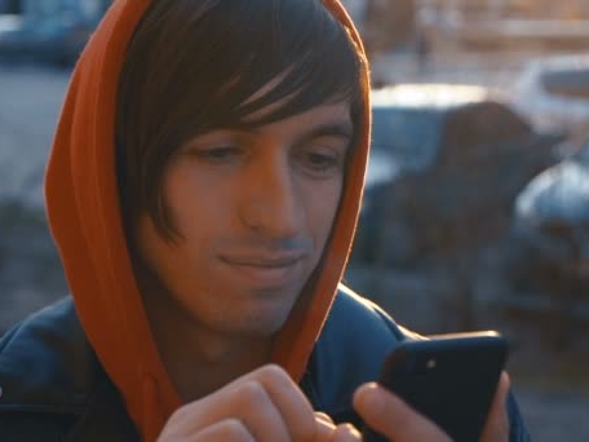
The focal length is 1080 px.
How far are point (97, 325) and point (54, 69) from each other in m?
28.2

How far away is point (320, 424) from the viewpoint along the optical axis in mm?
1146

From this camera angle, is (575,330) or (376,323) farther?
(575,330)

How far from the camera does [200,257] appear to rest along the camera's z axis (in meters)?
1.49

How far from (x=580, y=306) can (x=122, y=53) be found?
18.4ft

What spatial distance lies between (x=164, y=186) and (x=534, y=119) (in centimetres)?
1202

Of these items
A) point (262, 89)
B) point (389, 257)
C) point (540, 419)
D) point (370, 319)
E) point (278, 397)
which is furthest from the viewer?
point (389, 257)

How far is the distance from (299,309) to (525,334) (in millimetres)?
5435

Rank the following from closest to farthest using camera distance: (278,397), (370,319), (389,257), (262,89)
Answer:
(278,397), (262,89), (370,319), (389,257)

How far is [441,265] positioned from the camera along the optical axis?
708 centimetres

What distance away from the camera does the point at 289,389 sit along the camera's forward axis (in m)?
1.14

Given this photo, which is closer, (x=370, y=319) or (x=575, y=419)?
(x=370, y=319)

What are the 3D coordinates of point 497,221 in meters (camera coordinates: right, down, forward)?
(1.43, 0.00, 7.67)

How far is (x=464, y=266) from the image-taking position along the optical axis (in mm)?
6892

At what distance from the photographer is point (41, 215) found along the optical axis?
9797mm

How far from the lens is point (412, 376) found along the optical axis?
109 centimetres

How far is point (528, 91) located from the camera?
13.7 m

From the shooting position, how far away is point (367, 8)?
24.4 metres

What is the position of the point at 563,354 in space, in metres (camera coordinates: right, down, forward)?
(1.64, 0.81, 6.62)

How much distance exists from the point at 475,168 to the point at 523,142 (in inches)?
67.6

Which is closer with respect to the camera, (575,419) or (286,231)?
(286,231)

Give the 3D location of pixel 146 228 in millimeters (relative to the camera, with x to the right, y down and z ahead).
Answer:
(-214, 10, 1562)

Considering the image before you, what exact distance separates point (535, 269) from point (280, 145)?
19.4ft
